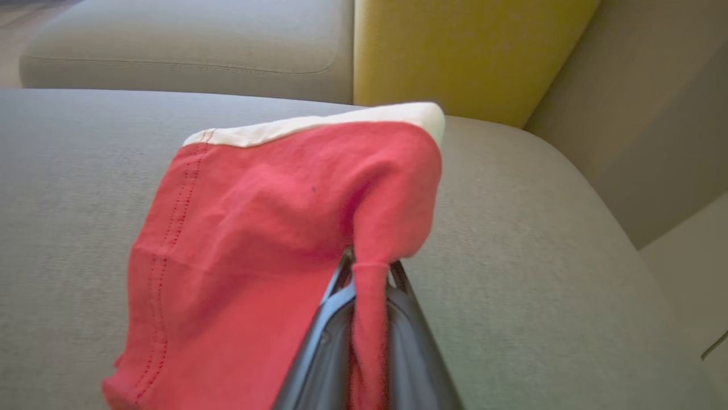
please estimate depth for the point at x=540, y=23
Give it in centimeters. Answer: 34.2 centimeters
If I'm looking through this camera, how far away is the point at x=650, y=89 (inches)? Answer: 12.5 inches
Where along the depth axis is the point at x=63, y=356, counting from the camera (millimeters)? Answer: 154 millimeters
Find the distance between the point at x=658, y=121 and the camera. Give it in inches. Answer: 12.2 inches
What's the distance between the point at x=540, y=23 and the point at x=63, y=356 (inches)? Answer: 21.7 inches
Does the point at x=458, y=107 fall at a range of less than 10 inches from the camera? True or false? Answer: False
